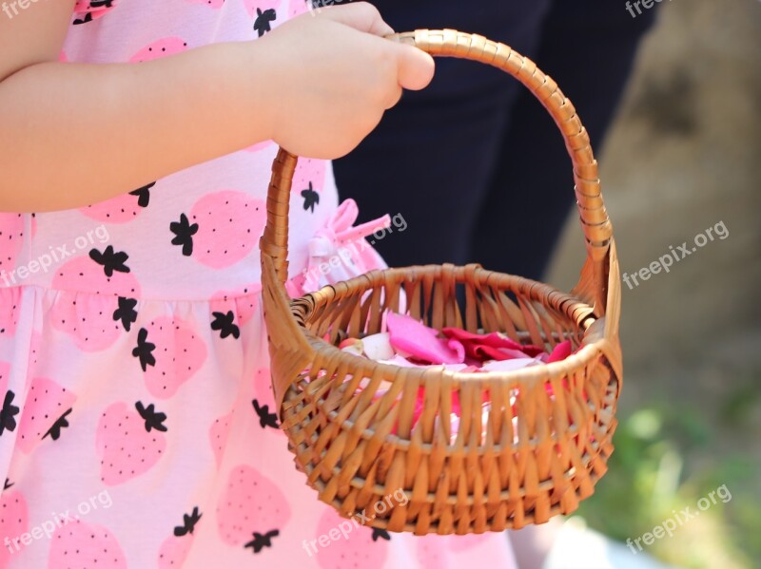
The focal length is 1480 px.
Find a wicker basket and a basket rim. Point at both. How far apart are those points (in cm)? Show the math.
Wicker basket: pixel (523, 406), depth ~ 63.7 cm
Basket rim: pixel (441, 372), depth ~ 63.2 cm
Offset in the image plane ~ 3.8 cm
Depth offset = 63.7 - 63.2 = 0.5 cm
Straight-line distance = sqrt(offset in the image plane**2 + depth offset**2) = sqrt(3.8**2 + 0.5**2) = 3.8 cm
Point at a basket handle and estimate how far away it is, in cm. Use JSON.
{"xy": [546, 98], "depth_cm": 67.4}
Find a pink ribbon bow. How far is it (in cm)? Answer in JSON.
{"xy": [342, 247], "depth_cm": 80.9}
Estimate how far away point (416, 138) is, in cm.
103.3
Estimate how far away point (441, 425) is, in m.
0.634
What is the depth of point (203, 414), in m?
0.745
